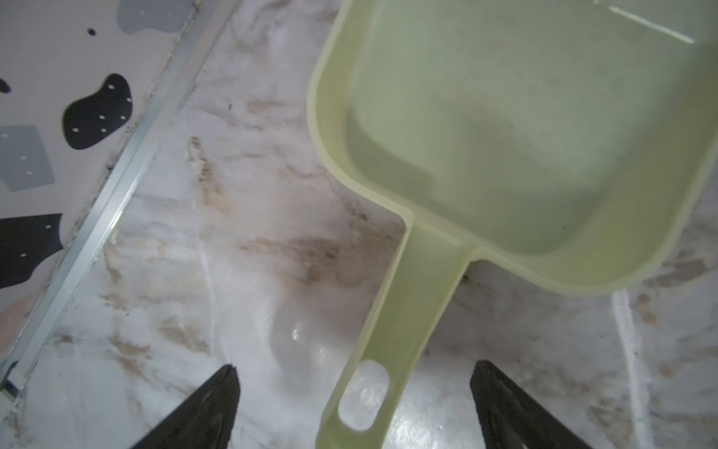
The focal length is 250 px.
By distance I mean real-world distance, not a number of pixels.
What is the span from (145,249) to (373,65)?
134 millimetres

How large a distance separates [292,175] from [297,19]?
0.062 meters

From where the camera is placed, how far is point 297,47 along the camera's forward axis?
109 millimetres

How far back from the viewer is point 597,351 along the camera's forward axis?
0.099 metres

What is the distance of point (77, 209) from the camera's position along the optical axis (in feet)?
0.562

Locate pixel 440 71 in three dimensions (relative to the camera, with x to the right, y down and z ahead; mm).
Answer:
(35, -62, 101)

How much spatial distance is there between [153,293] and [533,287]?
17.3 centimetres

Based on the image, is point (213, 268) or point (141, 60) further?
point (141, 60)

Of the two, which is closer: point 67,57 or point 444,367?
point 444,367

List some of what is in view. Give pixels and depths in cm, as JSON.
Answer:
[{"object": "dustpan", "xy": [505, 135], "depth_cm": 9.9}]

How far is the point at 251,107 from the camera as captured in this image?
113 mm

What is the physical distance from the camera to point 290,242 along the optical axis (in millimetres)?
114

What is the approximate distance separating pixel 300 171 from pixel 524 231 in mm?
95

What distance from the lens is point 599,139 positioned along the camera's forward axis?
0.095 metres

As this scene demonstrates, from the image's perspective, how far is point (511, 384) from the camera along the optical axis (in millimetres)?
79

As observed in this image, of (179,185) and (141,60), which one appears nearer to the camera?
(179,185)

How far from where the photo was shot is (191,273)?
12.1cm

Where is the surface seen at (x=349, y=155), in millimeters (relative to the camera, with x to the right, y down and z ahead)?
(-2, -33, 108)
